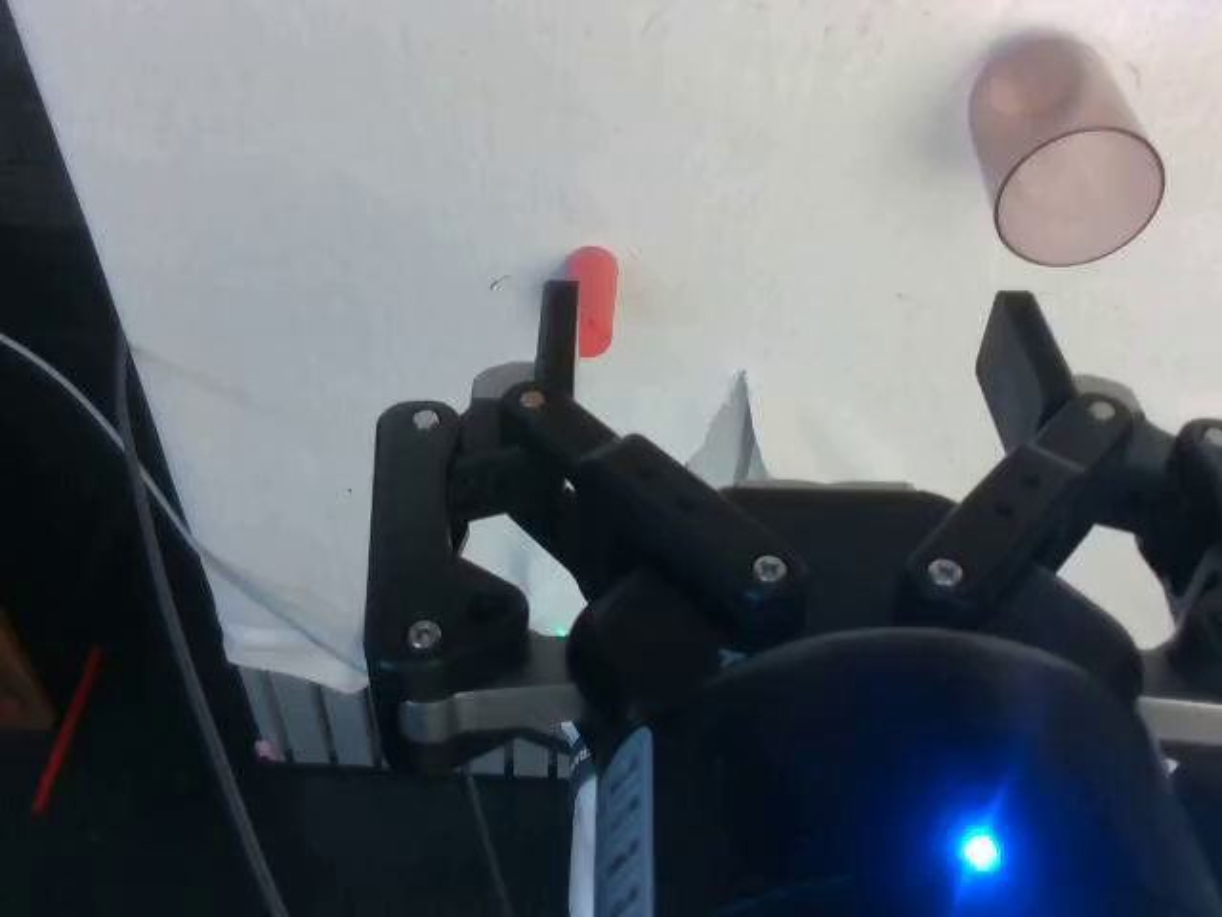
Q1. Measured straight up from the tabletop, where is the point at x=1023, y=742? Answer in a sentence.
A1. It's 45.8 centimetres up.

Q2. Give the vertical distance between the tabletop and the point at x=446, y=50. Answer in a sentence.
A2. It's 0.0 centimetres up.

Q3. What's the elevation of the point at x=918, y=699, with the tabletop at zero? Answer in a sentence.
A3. Its height is 45.4 centimetres.

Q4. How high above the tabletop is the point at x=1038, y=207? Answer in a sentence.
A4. It's 7.9 centimetres up.

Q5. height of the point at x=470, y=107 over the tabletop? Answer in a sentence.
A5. Its height is 0.0 centimetres.

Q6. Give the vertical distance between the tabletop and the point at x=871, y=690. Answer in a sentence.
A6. It's 45.3 centimetres up.

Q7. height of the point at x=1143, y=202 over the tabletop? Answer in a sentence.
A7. Its height is 8.9 centimetres.

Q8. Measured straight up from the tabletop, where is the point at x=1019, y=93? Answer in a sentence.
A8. Its height is 1.5 centimetres.

